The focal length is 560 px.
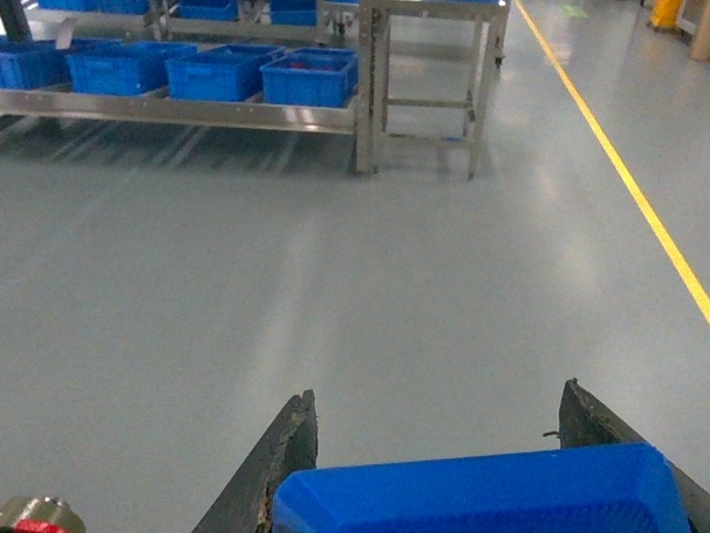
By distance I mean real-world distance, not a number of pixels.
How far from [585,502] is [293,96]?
246.8 cm

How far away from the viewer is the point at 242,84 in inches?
97.86

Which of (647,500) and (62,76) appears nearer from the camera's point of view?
(647,500)

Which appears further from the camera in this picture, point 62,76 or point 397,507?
point 62,76

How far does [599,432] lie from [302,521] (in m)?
0.042

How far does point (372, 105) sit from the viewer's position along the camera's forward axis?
2.524m

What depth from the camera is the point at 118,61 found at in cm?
246.0

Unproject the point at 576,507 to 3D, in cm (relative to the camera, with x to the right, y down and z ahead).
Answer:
(2.7, 3.0, 6.6)

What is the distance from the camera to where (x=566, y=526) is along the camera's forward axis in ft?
0.198

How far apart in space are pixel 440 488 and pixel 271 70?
2.475 metres

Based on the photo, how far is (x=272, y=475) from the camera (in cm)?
7.1

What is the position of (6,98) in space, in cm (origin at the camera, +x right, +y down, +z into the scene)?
(-150.1, -72.5, 251.8)

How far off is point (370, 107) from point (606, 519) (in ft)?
8.417

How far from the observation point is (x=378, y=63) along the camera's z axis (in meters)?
2.431

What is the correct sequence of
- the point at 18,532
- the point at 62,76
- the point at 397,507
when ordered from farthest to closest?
1. the point at 62,76
2. the point at 18,532
3. the point at 397,507

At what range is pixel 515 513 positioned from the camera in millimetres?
59

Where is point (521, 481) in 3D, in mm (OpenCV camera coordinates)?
(19, 25, 62)

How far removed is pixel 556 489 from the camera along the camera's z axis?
6.3 cm

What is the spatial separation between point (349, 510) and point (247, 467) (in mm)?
17

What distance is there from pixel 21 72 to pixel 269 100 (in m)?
1.050

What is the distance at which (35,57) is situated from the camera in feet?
8.234

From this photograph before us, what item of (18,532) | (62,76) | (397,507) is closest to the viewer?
(397,507)
